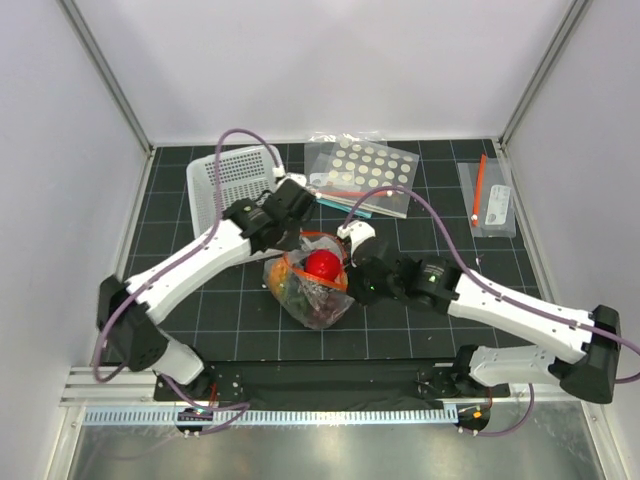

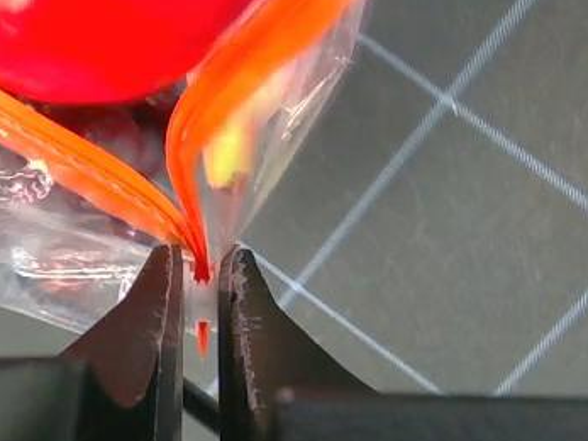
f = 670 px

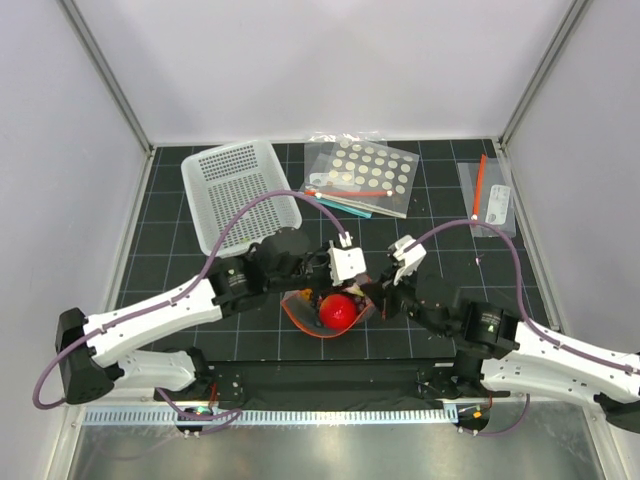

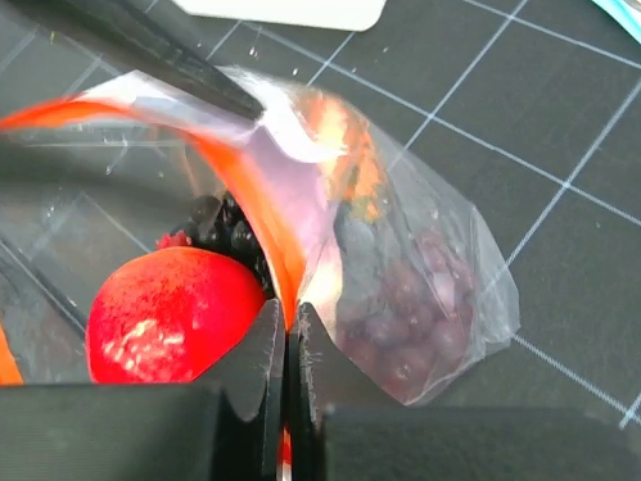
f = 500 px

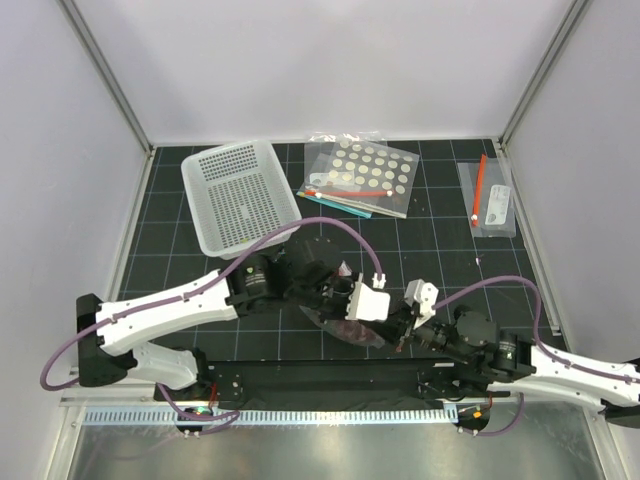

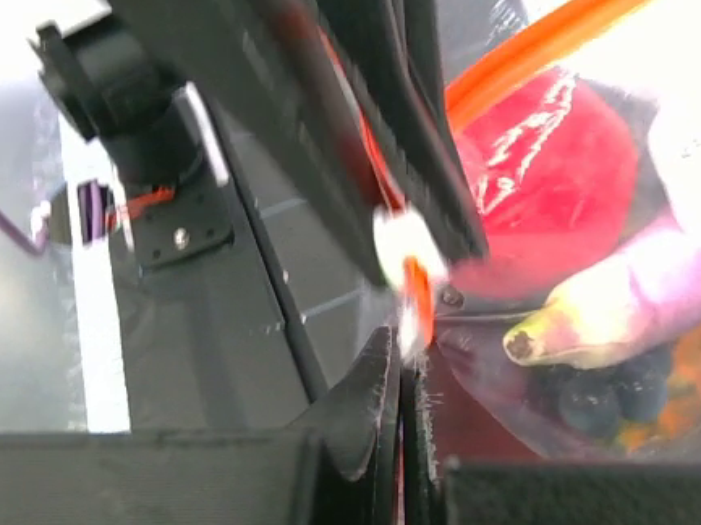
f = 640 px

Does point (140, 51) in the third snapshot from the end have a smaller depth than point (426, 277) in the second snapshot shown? Yes.
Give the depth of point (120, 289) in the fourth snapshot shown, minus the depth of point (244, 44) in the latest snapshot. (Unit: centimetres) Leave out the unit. 9.3
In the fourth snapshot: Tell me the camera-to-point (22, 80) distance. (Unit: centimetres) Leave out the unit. 50.3
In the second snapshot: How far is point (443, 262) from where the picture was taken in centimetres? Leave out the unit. 31.3
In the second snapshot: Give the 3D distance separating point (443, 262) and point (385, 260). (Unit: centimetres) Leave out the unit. 2.6
